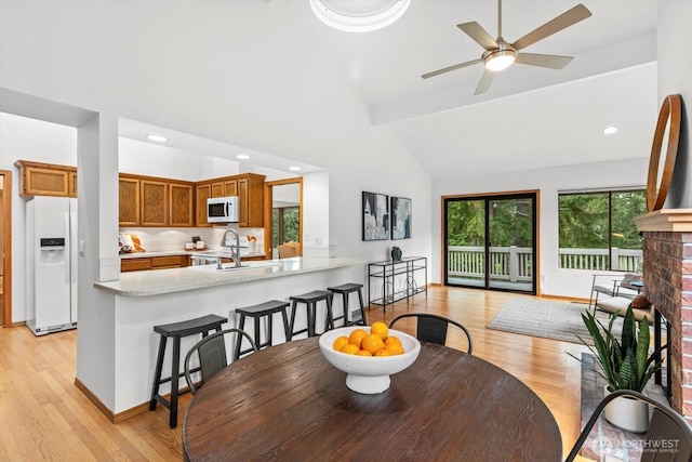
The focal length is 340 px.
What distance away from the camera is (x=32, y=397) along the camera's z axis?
8.57ft

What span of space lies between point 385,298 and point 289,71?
352 cm

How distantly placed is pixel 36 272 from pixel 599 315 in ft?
24.3

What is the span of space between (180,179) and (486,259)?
20.2ft

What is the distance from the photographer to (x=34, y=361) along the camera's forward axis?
3.29 meters

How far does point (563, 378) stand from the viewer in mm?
2932

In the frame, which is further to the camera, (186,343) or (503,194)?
(503,194)

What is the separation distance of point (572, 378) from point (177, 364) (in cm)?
315

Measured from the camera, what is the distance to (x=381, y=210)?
5574 mm

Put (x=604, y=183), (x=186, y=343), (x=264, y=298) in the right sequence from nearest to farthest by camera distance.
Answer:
(x=186, y=343) → (x=264, y=298) → (x=604, y=183)

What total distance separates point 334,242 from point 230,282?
201cm

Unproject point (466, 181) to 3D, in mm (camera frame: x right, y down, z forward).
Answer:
(2443, -1008, 6953)

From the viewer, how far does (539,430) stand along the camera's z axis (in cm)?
104

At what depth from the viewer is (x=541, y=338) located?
3959 mm

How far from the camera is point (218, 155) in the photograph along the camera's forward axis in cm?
381

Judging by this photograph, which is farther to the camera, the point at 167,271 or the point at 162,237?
the point at 162,237

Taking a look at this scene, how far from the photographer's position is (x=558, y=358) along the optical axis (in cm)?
335

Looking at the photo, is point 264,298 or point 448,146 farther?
point 448,146

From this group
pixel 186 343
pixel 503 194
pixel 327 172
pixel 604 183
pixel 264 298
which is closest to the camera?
pixel 186 343

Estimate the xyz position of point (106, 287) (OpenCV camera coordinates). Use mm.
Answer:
(-1647, 387, 2359)

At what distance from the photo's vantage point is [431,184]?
7.36 meters

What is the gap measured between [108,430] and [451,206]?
654 centimetres

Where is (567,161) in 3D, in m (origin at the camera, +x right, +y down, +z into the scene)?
(3.71, -1.16, 5.75)
